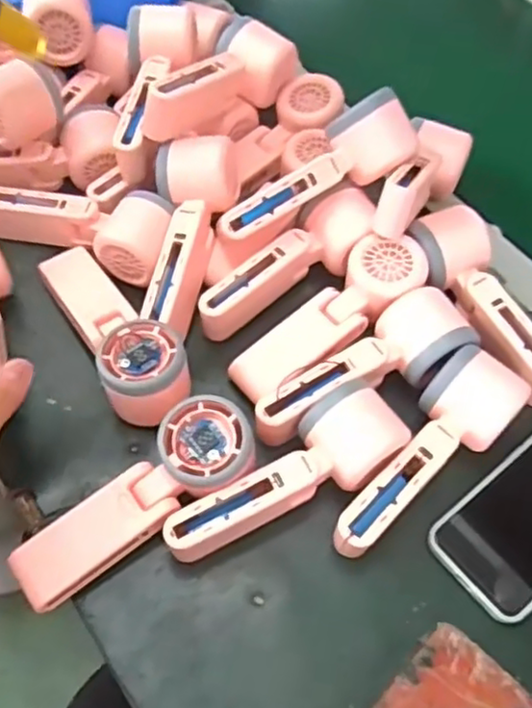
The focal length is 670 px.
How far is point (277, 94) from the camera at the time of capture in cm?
58.7

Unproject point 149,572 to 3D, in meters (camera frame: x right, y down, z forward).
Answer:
(-0.075, 0.140, 0.428)

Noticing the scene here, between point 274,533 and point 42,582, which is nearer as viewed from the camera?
point 42,582

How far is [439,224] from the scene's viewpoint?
1.683 feet

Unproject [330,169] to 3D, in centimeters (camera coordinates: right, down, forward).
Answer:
(4.8, -13.8, 50.8)

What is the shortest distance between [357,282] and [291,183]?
0.09 meters

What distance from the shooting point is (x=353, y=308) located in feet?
1.62

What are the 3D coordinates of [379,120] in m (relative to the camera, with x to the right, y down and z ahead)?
(0.085, -0.174, 0.508)

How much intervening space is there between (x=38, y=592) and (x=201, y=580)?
0.10 metres

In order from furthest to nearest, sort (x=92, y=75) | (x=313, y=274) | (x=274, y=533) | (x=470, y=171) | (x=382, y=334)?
1. (x=470, y=171)
2. (x=92, y=75)
3. (x=313, y=274)
4. (x=382, y=334)
5. (x=274, y=533)

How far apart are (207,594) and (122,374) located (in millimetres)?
150

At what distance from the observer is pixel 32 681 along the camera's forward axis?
3.232ft

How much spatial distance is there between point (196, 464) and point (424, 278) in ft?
0.70

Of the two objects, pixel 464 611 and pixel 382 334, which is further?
pixel 382 334

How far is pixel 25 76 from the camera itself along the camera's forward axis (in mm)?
510

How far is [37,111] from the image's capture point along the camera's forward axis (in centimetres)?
52.9

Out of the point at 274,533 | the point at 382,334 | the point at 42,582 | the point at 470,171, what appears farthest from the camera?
the point at 470,171

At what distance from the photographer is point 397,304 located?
19.31 inches

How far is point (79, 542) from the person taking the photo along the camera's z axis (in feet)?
1.34

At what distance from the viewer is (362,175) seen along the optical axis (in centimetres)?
52.0

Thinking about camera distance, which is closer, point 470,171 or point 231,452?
point 231,452

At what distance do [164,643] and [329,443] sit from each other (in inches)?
6.24

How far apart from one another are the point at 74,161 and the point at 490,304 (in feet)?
1.15
